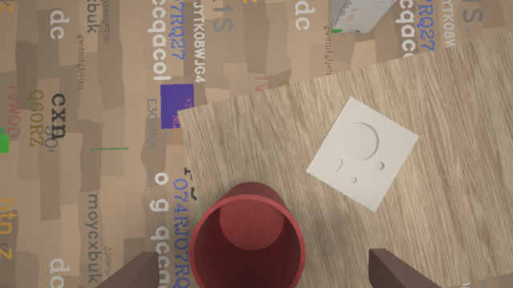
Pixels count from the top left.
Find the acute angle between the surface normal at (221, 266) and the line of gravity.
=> 89°
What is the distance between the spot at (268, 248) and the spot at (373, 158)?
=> 17.1 centimeters
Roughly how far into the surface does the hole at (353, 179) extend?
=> 0.5 centimeters
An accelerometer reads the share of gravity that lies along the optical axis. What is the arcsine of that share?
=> 88°
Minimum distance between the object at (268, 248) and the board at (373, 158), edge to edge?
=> 4.4 centimeters
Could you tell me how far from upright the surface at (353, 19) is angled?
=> 0°
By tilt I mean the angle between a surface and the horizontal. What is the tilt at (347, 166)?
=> 0°
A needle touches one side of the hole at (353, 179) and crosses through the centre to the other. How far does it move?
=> 0.8 centimeters
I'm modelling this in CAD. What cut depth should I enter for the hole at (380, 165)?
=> 0.7 centimeters
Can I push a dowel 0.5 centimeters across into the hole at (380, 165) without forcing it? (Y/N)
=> Y
